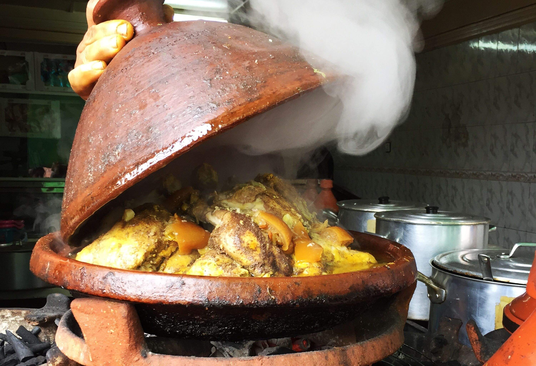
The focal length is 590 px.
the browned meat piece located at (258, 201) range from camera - 88.1 cm
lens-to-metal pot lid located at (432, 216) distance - 128.5 cm
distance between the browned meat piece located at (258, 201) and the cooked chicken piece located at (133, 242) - 20.4 cm
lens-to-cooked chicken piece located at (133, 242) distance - 76.5 cm
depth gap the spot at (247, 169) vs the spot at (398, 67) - 25.8 cm
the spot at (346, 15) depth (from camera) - 86.7 cm
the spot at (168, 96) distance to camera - 71.3 cm
